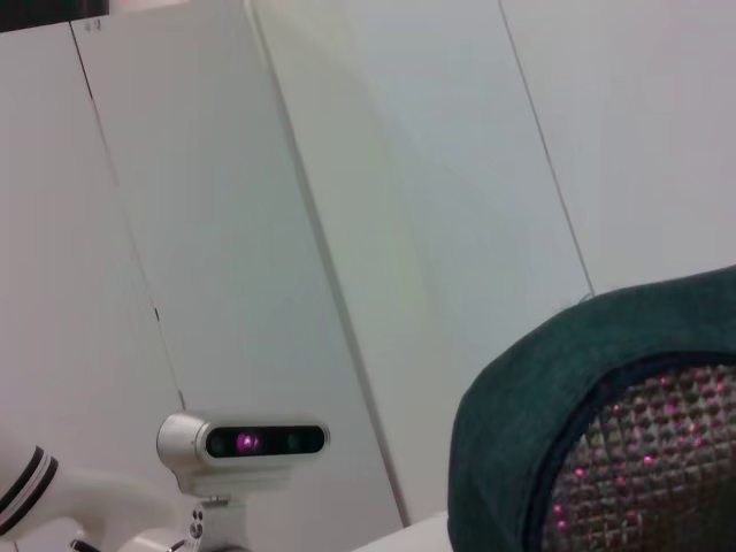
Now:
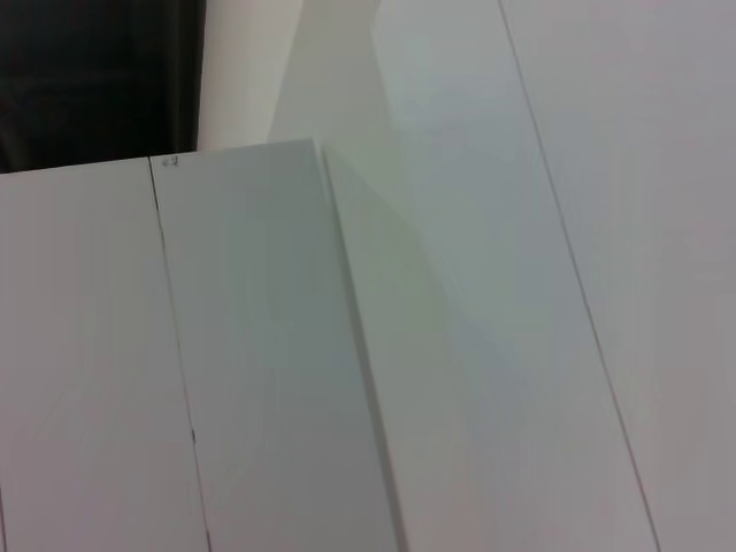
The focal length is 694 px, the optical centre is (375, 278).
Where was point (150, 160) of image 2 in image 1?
[70, 25]
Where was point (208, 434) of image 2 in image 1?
[168, 299]
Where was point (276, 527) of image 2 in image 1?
[244, 378]
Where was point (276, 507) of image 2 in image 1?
[243, 361]
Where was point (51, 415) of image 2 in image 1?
[5, 292]
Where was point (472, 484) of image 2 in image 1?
[428, 309]
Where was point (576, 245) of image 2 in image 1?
[521, 51]
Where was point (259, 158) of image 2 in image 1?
[186, 16]
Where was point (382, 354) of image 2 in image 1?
[332, 208]
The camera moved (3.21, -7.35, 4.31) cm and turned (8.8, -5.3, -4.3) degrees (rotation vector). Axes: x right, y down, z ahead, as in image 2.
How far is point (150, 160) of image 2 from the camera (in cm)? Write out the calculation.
Match in image 1: (70, 25)
Lens distortion: small
With the camera's turn undone = (70, 25) rotated by (-8.8, 5.3, 4.3) degrees = (169, 129)
Parallax in y = 129 - 160 = -31 px
Pixels from centre = 129 - 278 = -149 px
Depth = (focal length · move down - pixels from centre · move ahead) / parallax = (694 · (-7.35) - (-149) · 4.31) / (-31) = (-5100.9 - (-642.19)) / (-31) = -4458.71 / (-31) = 143.8 cm
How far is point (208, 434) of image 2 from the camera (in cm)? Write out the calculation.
Match in image 1: (168, 299)
Lens distortion: small
With the camera's turn undone = (168, 299) rotated by (-8.8, 5.3, 4.3) degrees = (229, 392)
Parallax in y = 392 - 434 = -42 px
Pixels from centre = 392 - 278 = 114 px
Depth = (focal length · move down - pixels from centre · move ahead) / parallax = (694 · (-7.35) - 114 · 4.31) / (-42) = (-5100.9 - 491.34) / (-42) = -5592.24 / (-42) = 133.1 cm
